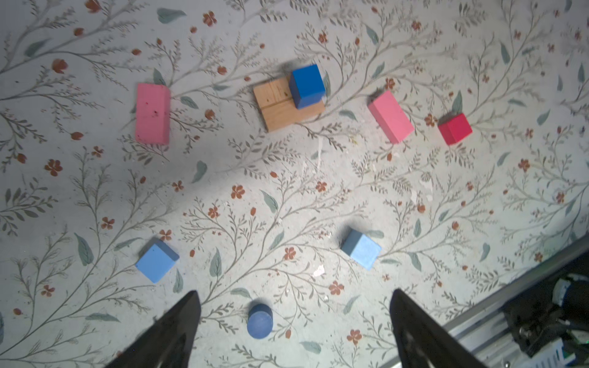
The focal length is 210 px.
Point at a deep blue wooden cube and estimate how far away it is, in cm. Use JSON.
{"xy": [305, 83], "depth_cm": 22.3}
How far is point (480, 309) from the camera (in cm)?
29.1
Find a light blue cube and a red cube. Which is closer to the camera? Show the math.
Light blue cube: at (359, 246), depth ~ 24.1 cm
Red cube: at (455, 131), depth ~ 27.9 cm
Compare the depths: 24.1 < 27.9
Closer to the camera: light blue cube
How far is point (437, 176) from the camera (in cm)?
29.0
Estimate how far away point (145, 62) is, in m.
0.243
